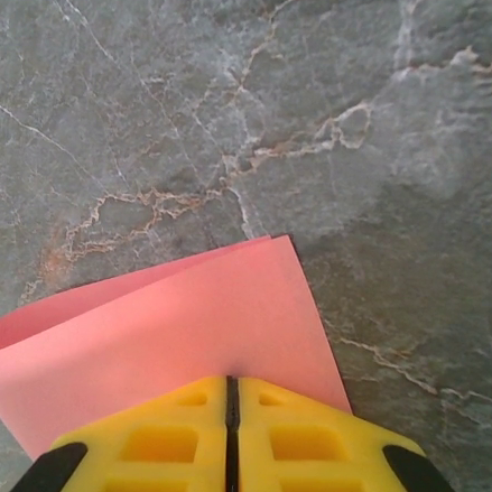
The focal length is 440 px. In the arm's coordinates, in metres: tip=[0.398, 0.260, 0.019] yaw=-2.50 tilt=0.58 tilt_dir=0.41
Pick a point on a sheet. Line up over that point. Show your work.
Sheet: at (152, 324)
Spot straight below the gripper: (237, 394)
Offset right in the image ≈ -0.015 m
Offset up in the image ≈ 0.017 m
Image right, in the arm's axes = (cos(yaw), sin(yaw)) = (cos(-2.50), sin(-2.50)) = (-0.801, -0.598)
Image up, in the arm's axes = (-sin(yaw), cos(yaw)) = (0.598, -0.801)
Move = offset right × image right + offset up × image up = -0.015 × (-0.801, -0.598) + 0.017 × (0.598, -0.801) = (0.022, -0.005) m
Goal = tip + move = (0.398, 0.260) + (0.022, -0.005) = (0.420, 0.255) m
Length of the move = √(0.022² + (-0.005)²) = 0.023 m
Lined up to begin with (within 0.02 m)? 0.023 ≥ 0.02, so no
